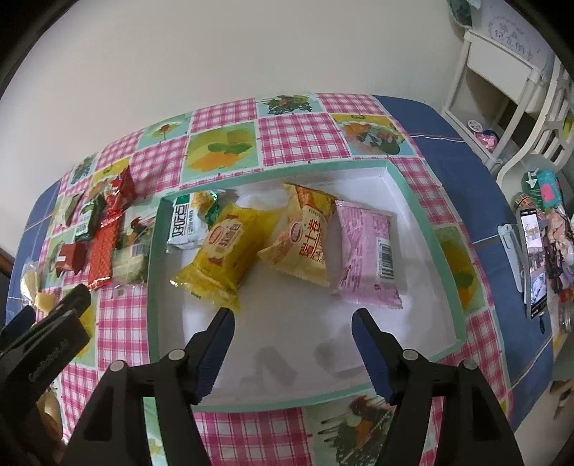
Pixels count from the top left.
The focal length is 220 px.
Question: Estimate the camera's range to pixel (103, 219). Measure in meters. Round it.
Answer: 0.26 m

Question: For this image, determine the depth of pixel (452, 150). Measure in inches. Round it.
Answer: 12 in

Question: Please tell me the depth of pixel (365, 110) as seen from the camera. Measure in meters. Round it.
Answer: 0.34 m

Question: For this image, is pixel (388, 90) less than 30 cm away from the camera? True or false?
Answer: false

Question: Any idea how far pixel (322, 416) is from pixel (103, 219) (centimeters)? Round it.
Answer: 41 cm

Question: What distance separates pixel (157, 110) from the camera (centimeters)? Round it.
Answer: 33 cm

